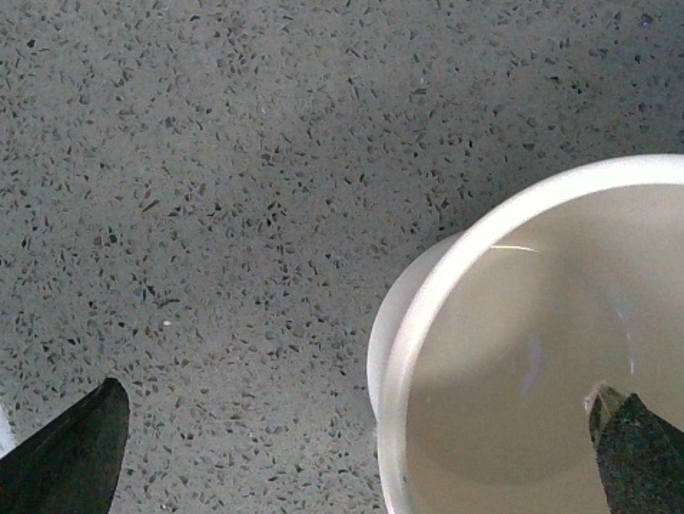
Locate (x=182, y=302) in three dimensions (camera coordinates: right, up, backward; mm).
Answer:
(-50, -14, -176)

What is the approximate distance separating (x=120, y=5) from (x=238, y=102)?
0.052 metres

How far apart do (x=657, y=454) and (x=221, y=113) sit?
14.9 cm

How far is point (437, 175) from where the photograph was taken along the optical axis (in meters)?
0.183

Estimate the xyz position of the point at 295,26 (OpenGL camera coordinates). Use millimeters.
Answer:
(-15, 74, -185)

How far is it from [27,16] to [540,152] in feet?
0.566

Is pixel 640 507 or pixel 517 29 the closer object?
pixel 640 507

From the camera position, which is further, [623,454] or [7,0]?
[7,0]

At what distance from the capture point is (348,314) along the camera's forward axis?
178 mm

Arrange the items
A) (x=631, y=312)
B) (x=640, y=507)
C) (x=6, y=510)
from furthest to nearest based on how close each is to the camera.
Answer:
1. (x=631, y=312)
2. (x=640, y=507)
3. (x=6, y=510)

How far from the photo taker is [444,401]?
0.176 m

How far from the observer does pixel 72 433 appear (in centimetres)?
7.9

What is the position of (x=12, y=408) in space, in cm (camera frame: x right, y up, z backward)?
(-10.5, -4.8, -17.3)

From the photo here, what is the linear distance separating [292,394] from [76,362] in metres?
0.069

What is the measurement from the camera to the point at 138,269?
176mm

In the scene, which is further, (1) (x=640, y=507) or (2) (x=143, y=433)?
(2) (x=143, y=433)

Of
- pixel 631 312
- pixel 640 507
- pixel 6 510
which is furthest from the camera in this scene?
pixel 631 312

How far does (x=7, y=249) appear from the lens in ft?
0.575

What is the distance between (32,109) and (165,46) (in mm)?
48

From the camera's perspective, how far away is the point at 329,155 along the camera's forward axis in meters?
0.181

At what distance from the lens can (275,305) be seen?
178 millimetres

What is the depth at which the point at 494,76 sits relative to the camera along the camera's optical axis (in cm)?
18.5

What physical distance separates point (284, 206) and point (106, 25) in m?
0.084
